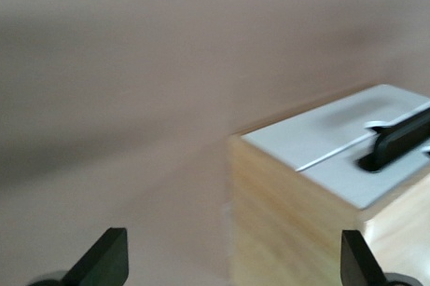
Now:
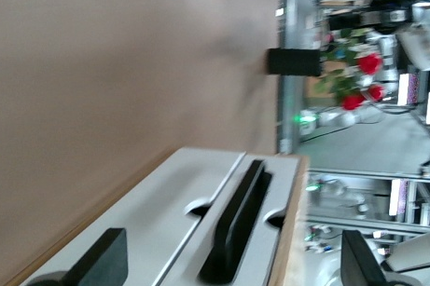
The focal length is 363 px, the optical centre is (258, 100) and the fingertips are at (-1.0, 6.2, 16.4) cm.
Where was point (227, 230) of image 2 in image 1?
[382, 138]
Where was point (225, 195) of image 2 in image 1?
[397, 121]
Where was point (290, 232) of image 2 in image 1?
out of view
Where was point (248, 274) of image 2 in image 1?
[390, 173]
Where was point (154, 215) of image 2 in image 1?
[342, 121]
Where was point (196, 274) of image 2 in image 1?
[355, 159]
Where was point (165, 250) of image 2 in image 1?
[341, 141]
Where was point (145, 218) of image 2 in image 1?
[335, 121]
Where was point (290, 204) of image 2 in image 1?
out of view
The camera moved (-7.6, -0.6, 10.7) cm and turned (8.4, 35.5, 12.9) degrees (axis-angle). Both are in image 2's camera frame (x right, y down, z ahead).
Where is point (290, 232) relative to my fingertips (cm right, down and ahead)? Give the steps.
Match in image 1: out of view, so can't triangulate
Depth ≈ 33.6 cm
Right of the camera = (x - centre x) · depth / focal length = (290 - 258) · 33.6 / 363 = 3.0 cm
Down from the camera = (y - centre y) · depth / focal length = (232 - 100) · 33.6 / 363 = 12.2 cm
Offset = (right, down, depth) - fingertips = (3.0, 12.2, 33.6) - (-1.0, 6.2, 16.4) = (4.0, 6.0, 17.2) cm
Is that point where the fingertips would close? no
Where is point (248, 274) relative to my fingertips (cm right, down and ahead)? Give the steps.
Match in image 1: (390, 173)
Lens distortion: small
Without the rotation = (390, 173) rotated by (-8.4, -35.5, -12.9) degrees = (179, 222)
Parallax in x = 179 - 248 = -69 px
Pixels from centre = 179 - 258 = -79 px
Depth = (focal length · move right - pixels from centre · move ahead) / parallax = (363 · (-7.6) - (-79) · 10.7) / (-69) = (-2758.8 - (-845.3)) / (-69) = -1913.5 / (-69) = 27.7 cm
Right of the camera ≈ -0.8 cm
Down from the camera ≈ 13.5 cm
Offset = (right, down, depth) - fingertips = (-0.8, 13.5, 27.7) - (-1.0, 6.2, 16.4) = (0.2, 7.3, 11.3) cm
Is that point where the fingertips would close? no
